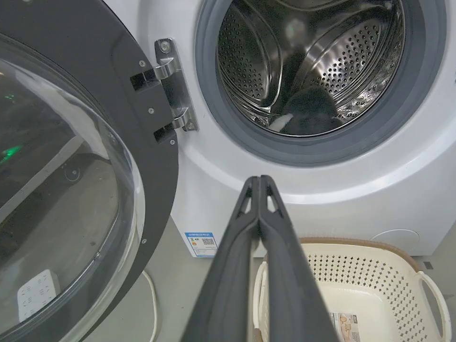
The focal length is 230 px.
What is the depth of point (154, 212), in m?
0.383
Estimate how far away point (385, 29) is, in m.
0.627
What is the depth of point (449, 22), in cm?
30.7
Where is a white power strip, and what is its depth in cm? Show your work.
Pixel: (40, 290)
Edges: (26, 282), (43, 306)
Span in the image = sqrt((43 - 26)^2 + (306 - 282)^2) = 29 px
Actual span: about 4.0 cm
Depth = focal length * actual span / span in the image = 230 * 4.0 / 29 = 31.7 cm
